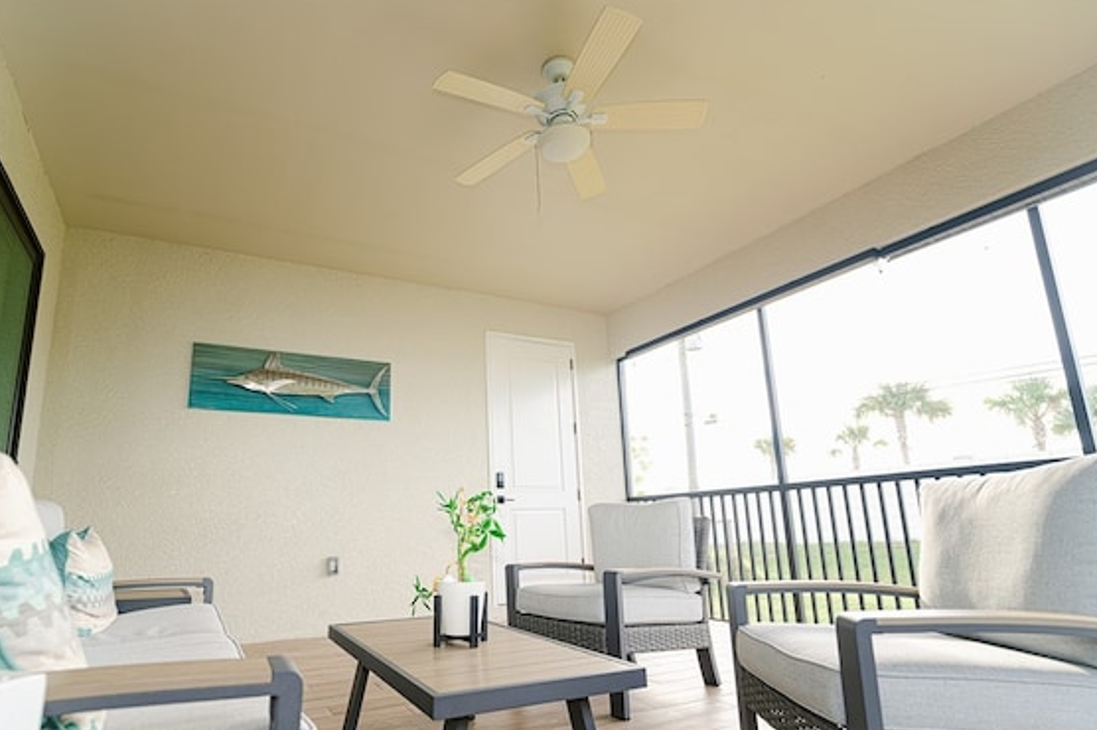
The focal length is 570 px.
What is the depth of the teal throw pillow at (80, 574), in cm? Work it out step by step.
Edge pixels: (71, 530), (102, 631)
Actual size ≈ 31.6 cm
Size in pixels = √((102 - 71)² + (631 - 530)²) = 106 px
Depth = focal length × actual size / size in pixels = 570 × 31.6 / 106 = 169.9 cm
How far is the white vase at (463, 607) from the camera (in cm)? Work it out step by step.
Edge pixels: (462, 581), (462, 639)
Actual size ≈ 18.6 cm
Size in pixels = 639 - 581 = 58 px
Depth = focal length × actual size / size in pixels = 570 × 18.6 / 58 = 182.8 cm
